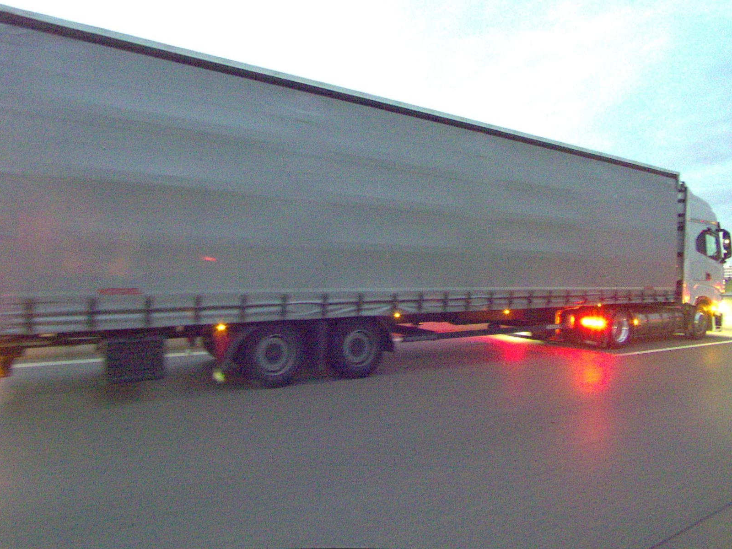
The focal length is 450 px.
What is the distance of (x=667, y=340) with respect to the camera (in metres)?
11.5

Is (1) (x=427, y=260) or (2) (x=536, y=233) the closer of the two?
(1) (x=427, y=260)

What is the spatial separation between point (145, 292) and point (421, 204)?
4.14 metres

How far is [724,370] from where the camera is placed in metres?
8.32

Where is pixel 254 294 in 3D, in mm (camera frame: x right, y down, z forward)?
(-1404, 244, 5590)

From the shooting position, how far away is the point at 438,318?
763 cm

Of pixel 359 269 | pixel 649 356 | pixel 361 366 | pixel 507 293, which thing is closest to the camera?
pixel 359 269

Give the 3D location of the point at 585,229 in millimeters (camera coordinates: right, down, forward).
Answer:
(4482, -886, 9466)

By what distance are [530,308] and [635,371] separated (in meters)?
1.93

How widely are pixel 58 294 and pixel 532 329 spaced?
8.52 m

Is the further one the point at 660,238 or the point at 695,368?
the point at 660,238

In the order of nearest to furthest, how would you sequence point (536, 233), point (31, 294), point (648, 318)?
1. point (31, 294)
2. point (536, 233)
3. point (648, 318)

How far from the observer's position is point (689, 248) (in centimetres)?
1193

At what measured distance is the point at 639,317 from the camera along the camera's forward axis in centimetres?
1090

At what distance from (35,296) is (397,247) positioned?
4.55 metres

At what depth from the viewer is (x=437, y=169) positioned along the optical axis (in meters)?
7.25

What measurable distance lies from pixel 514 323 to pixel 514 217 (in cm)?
244

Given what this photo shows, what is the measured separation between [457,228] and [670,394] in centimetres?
366

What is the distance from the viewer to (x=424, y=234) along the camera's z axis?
7.13 metres

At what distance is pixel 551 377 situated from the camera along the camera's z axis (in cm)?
714

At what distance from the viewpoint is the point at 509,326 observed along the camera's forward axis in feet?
26.4

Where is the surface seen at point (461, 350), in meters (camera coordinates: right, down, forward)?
(2.01, 1.55, 9.62)

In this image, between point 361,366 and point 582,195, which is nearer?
point 361,366
